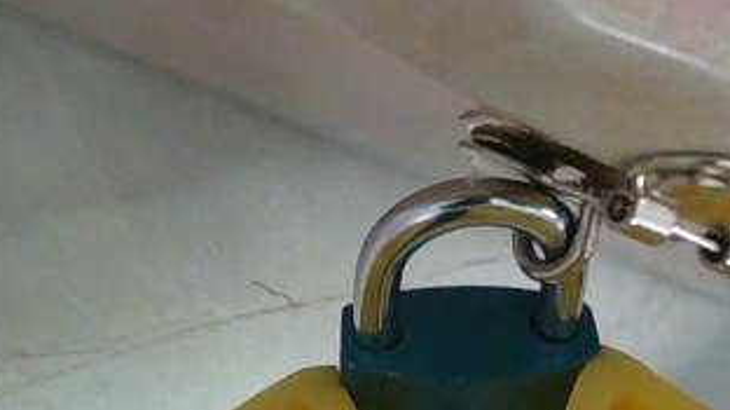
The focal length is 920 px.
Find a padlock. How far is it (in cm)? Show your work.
Pixel: (457, 376)
Endpoints: (340, 349), (597, 349)
Span in the image = 597 - 340 = 257 px
Physical span ≈ 2.4 cm
Distance = focal length · physical span / span in the image = 920 · 2.4 / 257 = 8.6 cm
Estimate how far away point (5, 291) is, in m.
0.115
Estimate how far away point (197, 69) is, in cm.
12.0
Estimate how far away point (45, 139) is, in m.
0.118
